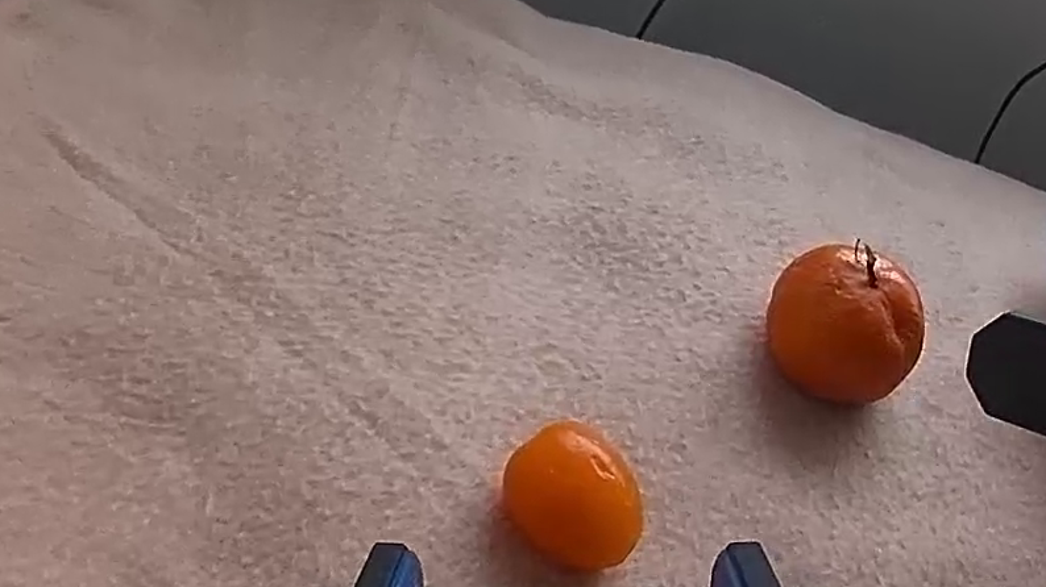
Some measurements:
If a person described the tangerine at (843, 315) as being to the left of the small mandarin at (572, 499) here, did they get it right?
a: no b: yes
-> a: no
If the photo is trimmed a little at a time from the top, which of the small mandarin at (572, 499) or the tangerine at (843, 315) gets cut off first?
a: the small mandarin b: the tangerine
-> b: the tangerine
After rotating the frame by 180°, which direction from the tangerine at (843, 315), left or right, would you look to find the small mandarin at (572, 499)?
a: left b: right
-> b: right
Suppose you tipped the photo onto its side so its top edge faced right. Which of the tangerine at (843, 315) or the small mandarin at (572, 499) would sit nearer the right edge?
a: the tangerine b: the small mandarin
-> a: the tangerine
